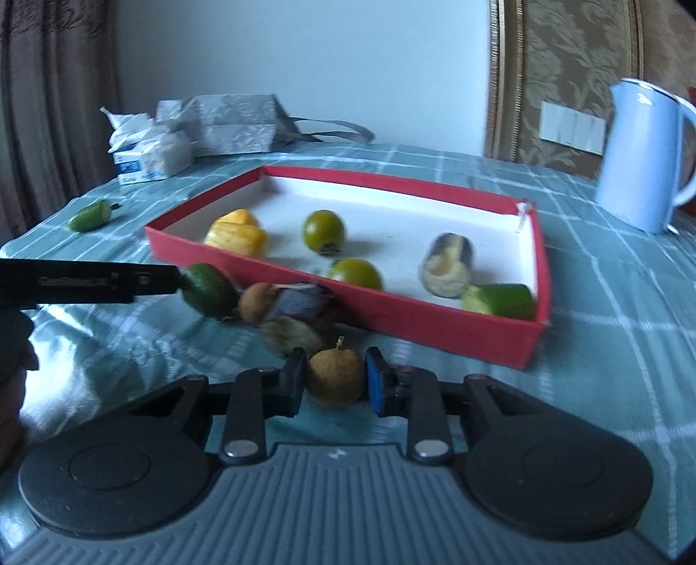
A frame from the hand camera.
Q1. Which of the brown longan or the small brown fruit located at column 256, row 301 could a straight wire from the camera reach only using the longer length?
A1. The small brown fruit.

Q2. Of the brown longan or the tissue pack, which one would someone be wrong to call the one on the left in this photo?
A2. The brown longan.

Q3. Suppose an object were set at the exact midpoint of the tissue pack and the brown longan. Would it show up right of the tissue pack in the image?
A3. Yes.

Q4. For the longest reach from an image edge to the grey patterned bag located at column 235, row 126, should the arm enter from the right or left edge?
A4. Right.

